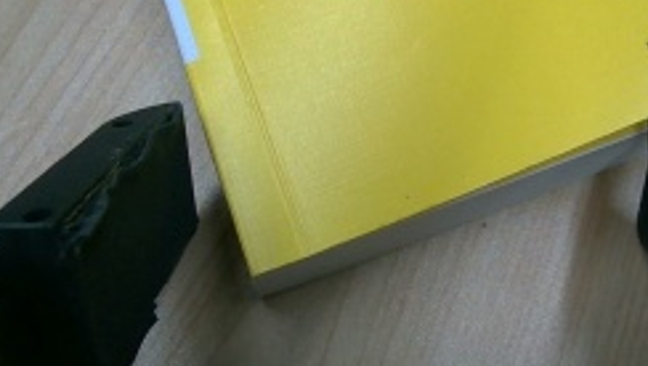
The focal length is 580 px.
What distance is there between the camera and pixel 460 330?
9.4cm

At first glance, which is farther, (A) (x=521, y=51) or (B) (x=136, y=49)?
(B) (x=136, y=49)

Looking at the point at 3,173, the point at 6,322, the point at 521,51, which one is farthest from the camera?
the point at 3,173

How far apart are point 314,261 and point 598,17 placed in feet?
0.20

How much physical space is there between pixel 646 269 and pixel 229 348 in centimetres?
7.2

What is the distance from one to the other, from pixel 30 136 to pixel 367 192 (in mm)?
68

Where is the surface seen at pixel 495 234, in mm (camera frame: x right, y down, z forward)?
(30, 9, 100)

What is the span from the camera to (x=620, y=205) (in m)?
0.10

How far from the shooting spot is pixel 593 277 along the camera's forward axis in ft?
0.32

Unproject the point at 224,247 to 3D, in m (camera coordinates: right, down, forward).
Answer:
(-0.017, 0.011, 0.103)

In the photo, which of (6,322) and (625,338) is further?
(625,338)

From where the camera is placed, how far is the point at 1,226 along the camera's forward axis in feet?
0.21

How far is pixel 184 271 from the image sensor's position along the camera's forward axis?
0.10 m

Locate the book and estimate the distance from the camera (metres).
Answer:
(452,59), 0.090 metres

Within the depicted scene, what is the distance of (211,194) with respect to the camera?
0.10m

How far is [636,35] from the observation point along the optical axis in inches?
3.38

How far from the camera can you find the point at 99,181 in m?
0.07
